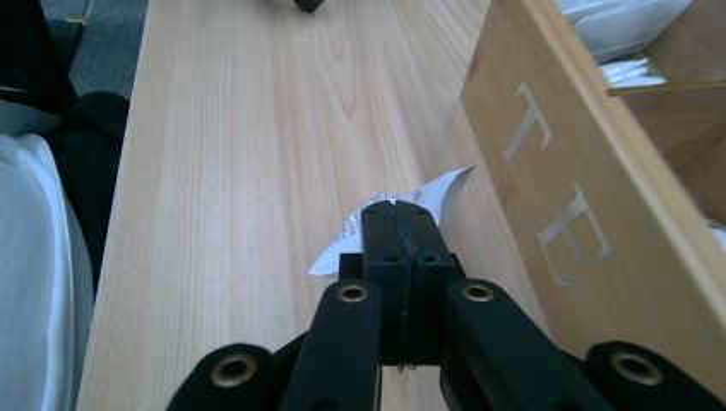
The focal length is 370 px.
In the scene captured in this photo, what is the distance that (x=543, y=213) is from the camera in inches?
6.00

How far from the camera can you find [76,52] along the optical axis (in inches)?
45.01

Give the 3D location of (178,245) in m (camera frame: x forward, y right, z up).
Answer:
(0.171, -0.085, -0.019)

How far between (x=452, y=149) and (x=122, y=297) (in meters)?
0.174

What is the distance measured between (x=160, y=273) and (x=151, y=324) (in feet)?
0.074

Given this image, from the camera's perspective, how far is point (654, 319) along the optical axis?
0.104m

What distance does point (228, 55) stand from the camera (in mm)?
239

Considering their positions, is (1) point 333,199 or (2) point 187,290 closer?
(2) point 187,290

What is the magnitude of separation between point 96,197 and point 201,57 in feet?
0.371

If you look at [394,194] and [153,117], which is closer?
[394,194]

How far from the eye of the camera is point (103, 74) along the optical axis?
3.599 ft

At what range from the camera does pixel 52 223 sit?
0.185 metres

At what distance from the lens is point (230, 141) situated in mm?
203

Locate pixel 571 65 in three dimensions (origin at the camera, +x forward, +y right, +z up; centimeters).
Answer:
(13.0, 7.3, 4.9)

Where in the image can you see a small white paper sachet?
(446, 189)

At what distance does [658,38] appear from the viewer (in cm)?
17.4

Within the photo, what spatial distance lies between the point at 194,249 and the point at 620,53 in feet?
0.724

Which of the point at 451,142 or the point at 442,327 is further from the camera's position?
the point at 451,142
